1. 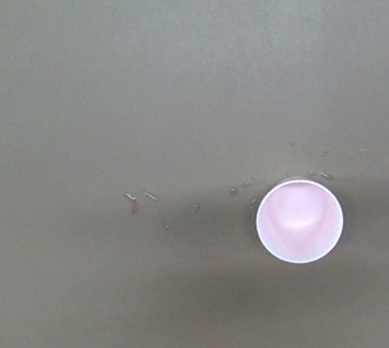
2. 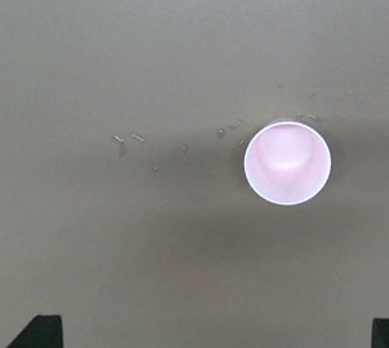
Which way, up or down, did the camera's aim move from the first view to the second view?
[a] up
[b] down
[b]
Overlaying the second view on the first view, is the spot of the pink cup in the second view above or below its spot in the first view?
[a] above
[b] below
[a]
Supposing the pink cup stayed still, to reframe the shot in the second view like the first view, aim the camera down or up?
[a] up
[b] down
[a]
